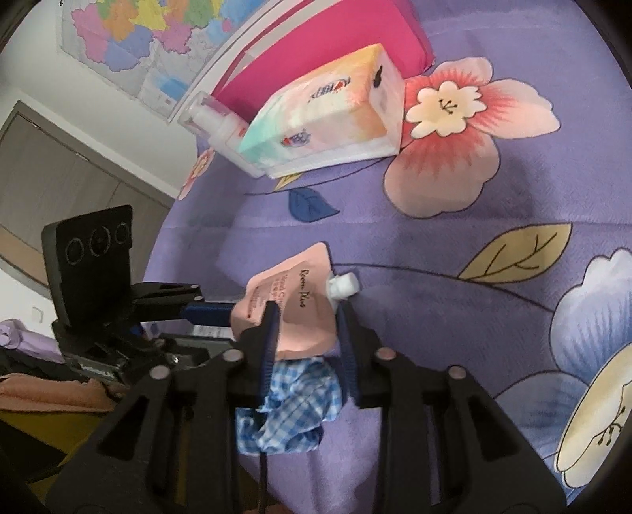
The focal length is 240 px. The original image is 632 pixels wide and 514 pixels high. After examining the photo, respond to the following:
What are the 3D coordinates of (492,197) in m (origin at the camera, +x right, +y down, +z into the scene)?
(0.090, -0.025, 0.091)

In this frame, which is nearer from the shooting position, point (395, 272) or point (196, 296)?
point (395, 272)

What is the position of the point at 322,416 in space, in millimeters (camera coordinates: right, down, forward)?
(7, 75, 90)

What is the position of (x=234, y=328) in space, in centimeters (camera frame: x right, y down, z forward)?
(-4.8, 5.3, 14.9)

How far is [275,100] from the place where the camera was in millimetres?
179

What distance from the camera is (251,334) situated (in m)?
0.091

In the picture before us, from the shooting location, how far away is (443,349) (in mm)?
84

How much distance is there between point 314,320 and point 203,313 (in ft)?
0.288

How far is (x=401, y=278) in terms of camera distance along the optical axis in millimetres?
112

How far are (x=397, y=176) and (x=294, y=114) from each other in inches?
3.09

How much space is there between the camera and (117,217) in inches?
5.85

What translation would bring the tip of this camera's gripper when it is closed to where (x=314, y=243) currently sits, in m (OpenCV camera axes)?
(0.004, -0.039, 0.033)

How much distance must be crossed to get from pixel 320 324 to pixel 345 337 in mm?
30

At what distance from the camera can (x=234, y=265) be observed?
222 millimetres

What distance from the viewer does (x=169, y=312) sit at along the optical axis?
0.170m

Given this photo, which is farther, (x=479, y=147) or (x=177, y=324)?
(x=177, y=324)

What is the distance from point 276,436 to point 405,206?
13.4cm

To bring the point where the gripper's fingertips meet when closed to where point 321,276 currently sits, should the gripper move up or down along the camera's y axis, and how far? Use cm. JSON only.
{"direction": "up", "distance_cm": 2.0}

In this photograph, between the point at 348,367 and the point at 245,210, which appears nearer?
the point at 348,367

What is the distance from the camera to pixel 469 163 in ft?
0.343

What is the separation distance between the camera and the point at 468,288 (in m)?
0.087

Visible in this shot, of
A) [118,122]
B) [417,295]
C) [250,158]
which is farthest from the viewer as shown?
[118,122]

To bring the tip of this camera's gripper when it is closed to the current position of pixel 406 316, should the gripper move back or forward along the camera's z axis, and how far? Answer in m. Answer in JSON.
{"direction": "back", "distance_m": 0.027}

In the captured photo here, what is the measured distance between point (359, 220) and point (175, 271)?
306 mm

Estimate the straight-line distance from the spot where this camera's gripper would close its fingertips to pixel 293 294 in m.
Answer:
0.015

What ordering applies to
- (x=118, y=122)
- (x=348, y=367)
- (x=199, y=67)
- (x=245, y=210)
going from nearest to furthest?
1. (x=348, y=367)
2. (x=245, y=210)
3. (x=199, y=67)
4. (x=118, y=122)

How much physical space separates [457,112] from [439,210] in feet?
0.261
